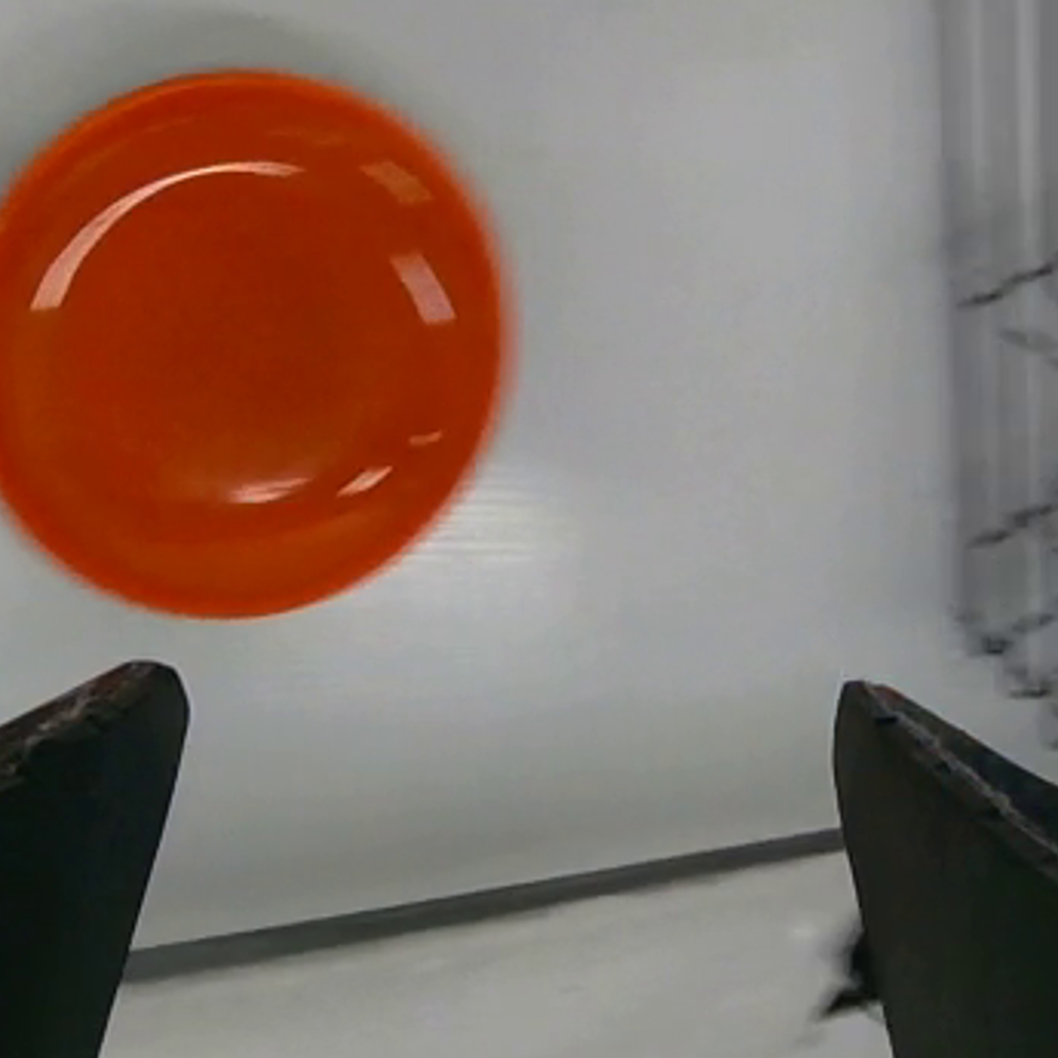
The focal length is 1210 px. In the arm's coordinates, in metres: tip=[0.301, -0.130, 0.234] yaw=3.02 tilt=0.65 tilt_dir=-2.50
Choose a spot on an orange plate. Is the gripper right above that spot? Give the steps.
Orange plate: pixel (231, 335)
Where the gripper would land: (142, 318)
Offset right in the image ≈ 0.023 m
Offset up in the image ≈ -0.007 m
Image right, in the arm's axes = (cos(yaw), sin(yaw)) = (cos(3.02), sin(3.02)) = (-0.993, 0.121)
Image up, in the arm's axes = (-sin(yaw), cos(yaw)) = (-0.121, -0.993)
Move = offset right × image right + offset up × image up = 0.023 × (-0.993, 0.121) + (-0.007) × (-0.121, -0.993) = (-0.022, 0.010) m
Goal = tip + move = (0.301, -0.130) + (-0.022, 0.010) = (0.279, -0.120) m
Distance to move = √((-0.022)² + 0.010²) = 0.024 m
Lined up (within 0.02 m)? 0.024 ≥ 0.02, so no
